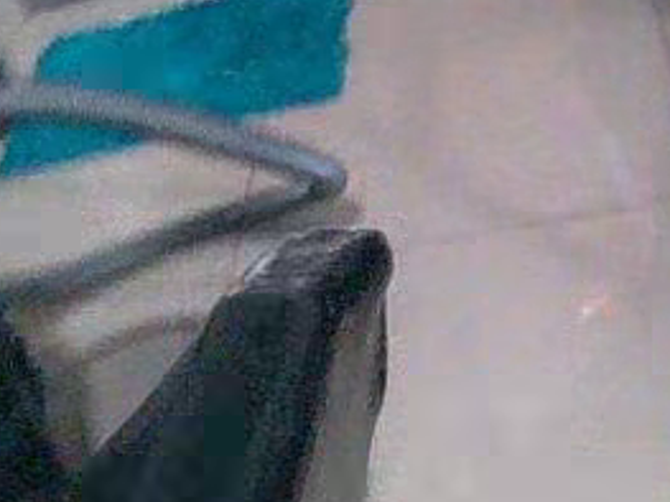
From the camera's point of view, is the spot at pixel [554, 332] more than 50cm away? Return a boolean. True
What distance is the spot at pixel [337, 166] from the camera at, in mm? 1023mm.
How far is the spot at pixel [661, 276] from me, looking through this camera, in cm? 98.2cm.
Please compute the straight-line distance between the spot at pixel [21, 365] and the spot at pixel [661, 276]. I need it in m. 0.591m.
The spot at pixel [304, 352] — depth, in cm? 7.2cm.
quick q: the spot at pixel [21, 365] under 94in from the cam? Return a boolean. True
